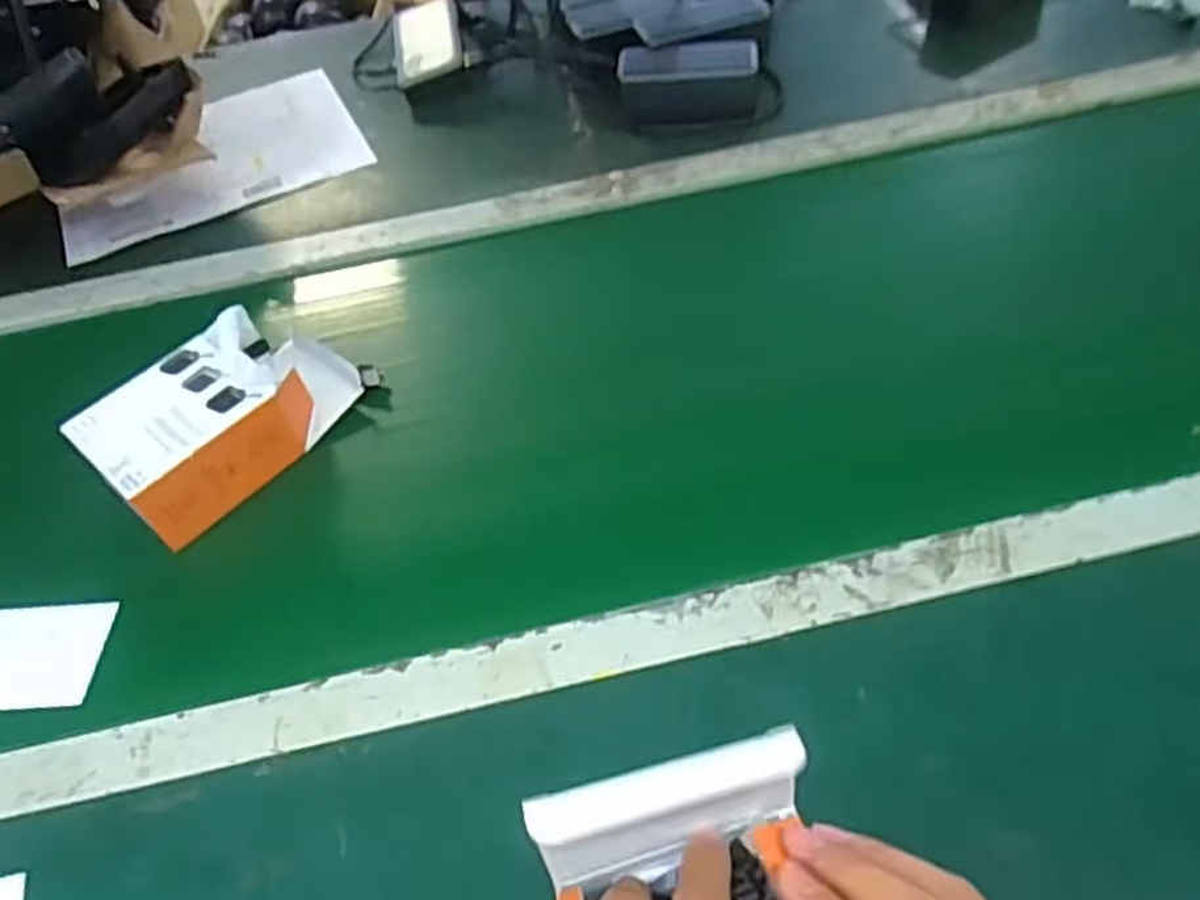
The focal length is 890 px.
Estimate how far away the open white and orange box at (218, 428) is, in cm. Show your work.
Edges: (123, 501), (323, 344)
True span ≈ 18.2 cm
Span in the image = √((323 - 123)² + (501 - 344)²) = 254 px
Distance from the camera = focal length × true span / span in the image = 890 × 18.2 / 254 = 63.8 cm
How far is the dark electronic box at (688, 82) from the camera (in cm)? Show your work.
Edges: (619, 87), (760, 77)
True span ≈ 13.9 cm
Span in the image = √((760 - 619)² + (87 - 77)²) = 141 px
Distance from the camera = focal length × true span / span in the image = 890 × 13.9 / 141 = 87.7 cm
